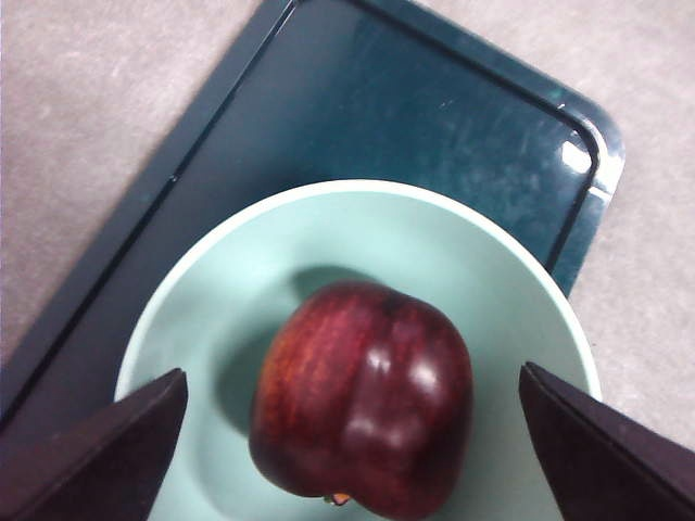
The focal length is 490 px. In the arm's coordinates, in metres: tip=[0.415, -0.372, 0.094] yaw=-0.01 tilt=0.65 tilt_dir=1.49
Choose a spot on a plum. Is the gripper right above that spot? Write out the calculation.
Plum: at (364, 402)
Where the gripper would land: (357, 381)
Offset right in the image ~ 0.001 m
Offset up in the image ~ -0.005 m
Image right, in the arm's axes = (cos(yaw), sin(yaw)) = (cos(-0.01), sin(-0.01)) = (1.000, -0.010)
Image up, in the arm's axes = (-sin(yaw), cos(yaw)) = (0.010, 1.000)
Move = offset right * image right + offset up * image up = 0.001 * (1.000, -0.010) + (-0.005) * (0.010, 1.000) = (0.001, -0.005) m
New position = tip + move = (0.415, -0.372) + (0.001, -0.005) = (0.416, -0.377) m
Distance to move = sqrt(0.001**2 + (-0.005)**2) = 0.005 m
Lined up (within 0.02 m)? 0.005 < 0.02, so yes
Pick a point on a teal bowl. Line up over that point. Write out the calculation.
Teal bowl: at (326, 233)
Where the gripper would land: (357, 381)
Offset right in the image ~ -0.009 m
Offset up in the image ~ 0.049 m
Image right, in the arm's axes = (cos(yaw), sin(yaw)) = (cos(-0.01), sin(-0.01)) = (1.000, -0.010)
Image up, in the arm's axes = (-sin(yaw), cos(yaw)) = (0.010, 1.000)
Move = offset right * image right + offset up * image up = -0.009 * (1.000, -0.010) + 0.049 * (0.010, 1.000) = (-0.009, 0.049) m
New position = tip + move = (0.415, -0.372) + (-0.009, 0.049) = (0.406, -0.323) m
Distance to move = sqrt((-0.009)**2 + 0.049**2) = 0.050 m
Lined up already (within 0.02 m)? 0.050 >= 0.02, so no
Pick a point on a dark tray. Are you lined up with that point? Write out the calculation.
Dark tray: at (380, 99)
Where the gripper would land: (357, 381)
Offset right in the image ~ 0.013 m
Offset up in the image ~ 0.117 m
Image right, in the arm's axes = (cos(yaw), sin(yaw)) = (cos(-0.01), sin(-0.01)) = (1.000, -0.010)
Image up, in the arm's axes = (-sin(yaw), cos(yaw)) = (0.010, 1.000)
Move = offset right * image right + offset up * image up = 0.013 * (1.000, -0.010) + 0.117 * (0.010, 1.000) = (0.014, 0.117) m
New position = tip + move = (0.415, -0.372) + (0.014, 0.117) = (0.429, -0.255) m
Distance to move = sqrt(0.014**2 + 0.117**2) = 0.118 m
Lined up (within 0.02 m)? 0.118 >= 0.02, so no
